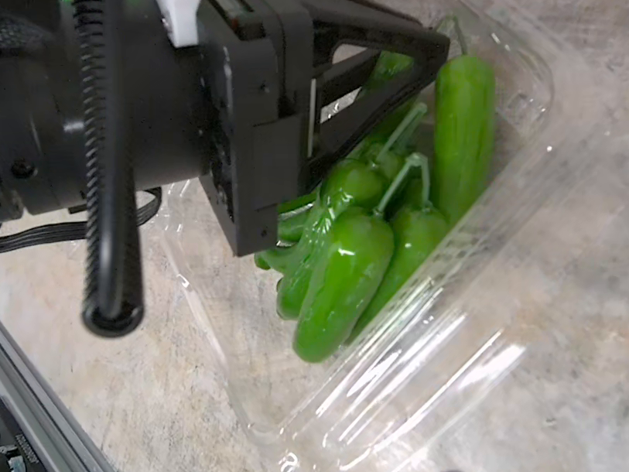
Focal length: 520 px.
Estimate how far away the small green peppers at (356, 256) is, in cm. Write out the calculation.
Real span ≈ 7.3 cm
Edge pixels: (307, 361), (390, 184)
Apparent span = √((390 − 307)² + (361 − 184)²) = 195 px
Distance = focal length × real span / apparent span = 520 × 7.3 / 195 = 19.5 cm
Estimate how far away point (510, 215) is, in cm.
20.0
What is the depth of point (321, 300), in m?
0.191
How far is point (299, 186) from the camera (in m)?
0.153
